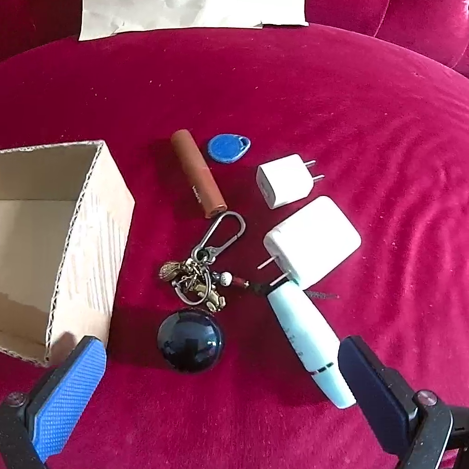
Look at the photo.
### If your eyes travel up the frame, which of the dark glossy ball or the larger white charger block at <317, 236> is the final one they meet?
The larger white charger block

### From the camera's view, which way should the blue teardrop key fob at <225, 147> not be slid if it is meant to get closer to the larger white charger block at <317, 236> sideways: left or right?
Left

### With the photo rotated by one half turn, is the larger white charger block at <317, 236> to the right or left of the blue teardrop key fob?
Left

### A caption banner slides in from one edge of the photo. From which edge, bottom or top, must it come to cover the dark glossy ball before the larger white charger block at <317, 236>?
Bottom

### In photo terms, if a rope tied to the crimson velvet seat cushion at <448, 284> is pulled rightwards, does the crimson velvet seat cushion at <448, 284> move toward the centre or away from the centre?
Away from the centre

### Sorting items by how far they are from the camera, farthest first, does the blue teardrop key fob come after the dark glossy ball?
No

